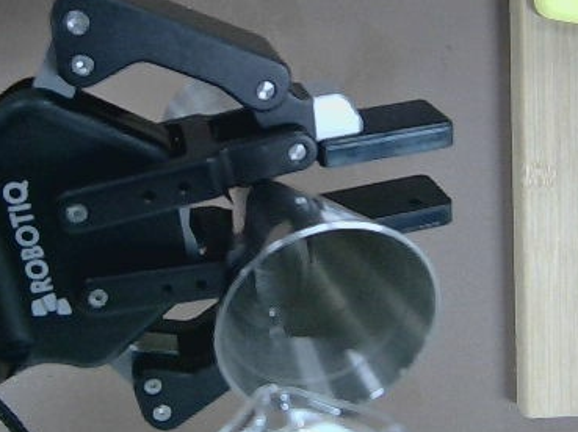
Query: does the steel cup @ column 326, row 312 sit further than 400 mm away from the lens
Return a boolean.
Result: false
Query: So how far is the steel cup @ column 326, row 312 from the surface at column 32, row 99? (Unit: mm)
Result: ~78 mm
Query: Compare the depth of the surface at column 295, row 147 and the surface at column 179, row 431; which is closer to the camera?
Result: the surface at column 295, row 147
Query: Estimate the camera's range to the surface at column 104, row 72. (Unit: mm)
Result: ~149 mm
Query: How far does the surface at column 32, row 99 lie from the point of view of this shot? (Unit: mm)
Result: ~151 mm
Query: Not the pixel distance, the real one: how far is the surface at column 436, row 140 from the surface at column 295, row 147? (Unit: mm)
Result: ~36 mm
